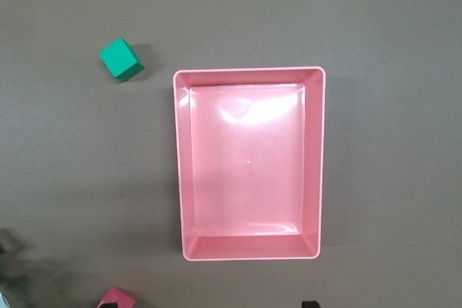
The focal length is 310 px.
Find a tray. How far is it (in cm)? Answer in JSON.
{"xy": [249, 252], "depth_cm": 56.9}
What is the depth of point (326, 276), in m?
0.66
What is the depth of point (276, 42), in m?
0.57
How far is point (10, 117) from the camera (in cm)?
60.6
